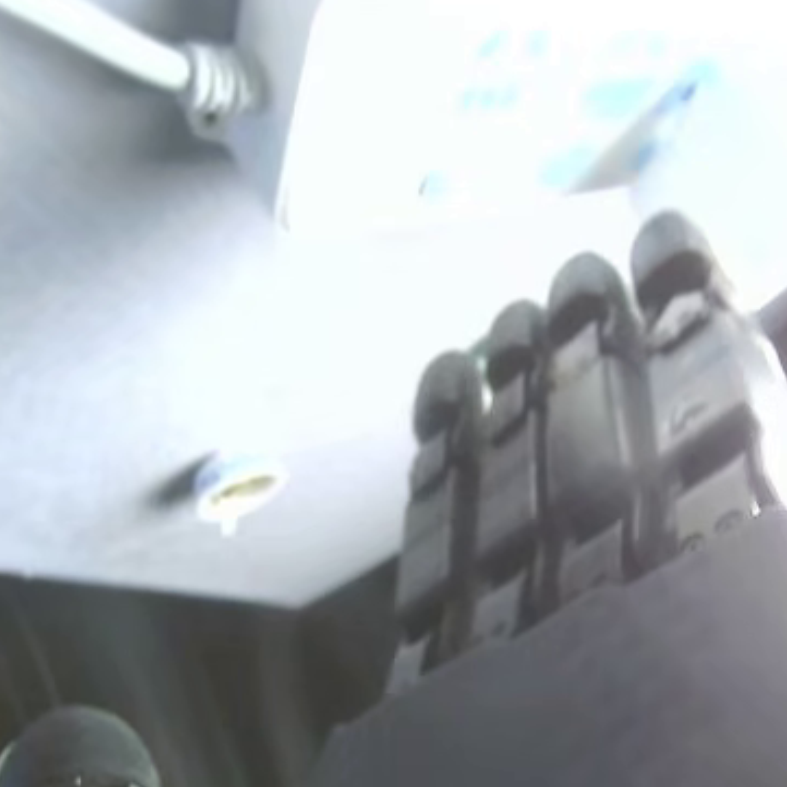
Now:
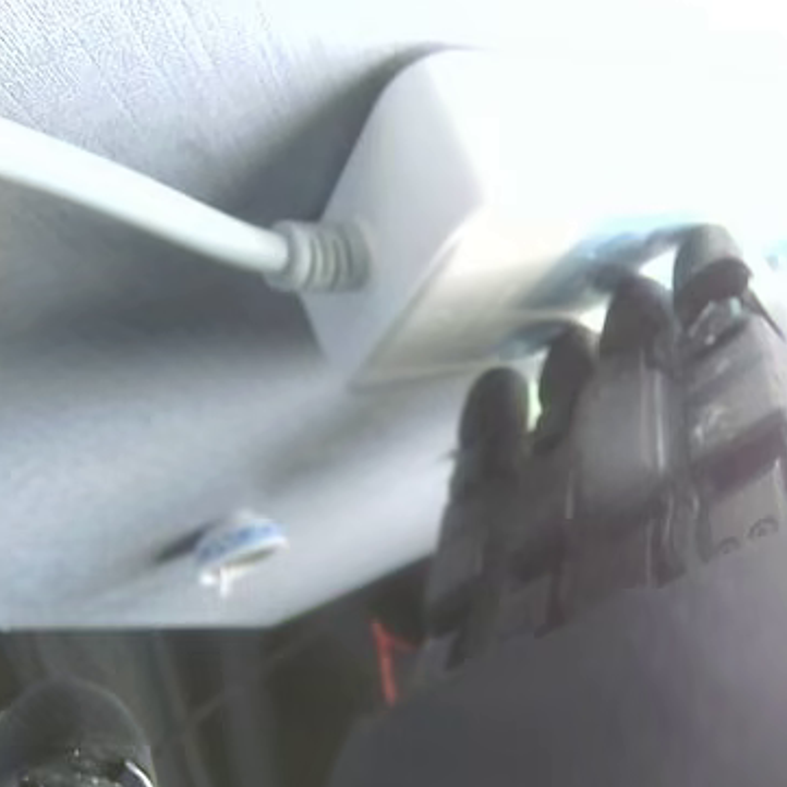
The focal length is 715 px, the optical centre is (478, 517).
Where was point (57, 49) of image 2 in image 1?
out of view
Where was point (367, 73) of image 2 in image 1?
out of view
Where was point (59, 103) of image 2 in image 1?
out of view
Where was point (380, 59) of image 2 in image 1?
out of view
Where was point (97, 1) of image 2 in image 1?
out of view
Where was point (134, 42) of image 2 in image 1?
out of view
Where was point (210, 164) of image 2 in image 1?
out of view
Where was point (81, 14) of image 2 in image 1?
out of view
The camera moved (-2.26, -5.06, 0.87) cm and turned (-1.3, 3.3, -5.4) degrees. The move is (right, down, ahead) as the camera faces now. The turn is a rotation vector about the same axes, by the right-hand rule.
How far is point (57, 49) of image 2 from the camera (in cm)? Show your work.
Match in image 1: out of view, so can't triangulate
Depth by eye ≈ 9.0 cm
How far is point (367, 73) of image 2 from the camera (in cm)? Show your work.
Match in image 1: out of view, so can't triangulate
Depth by eye ≈ 11.7 cm
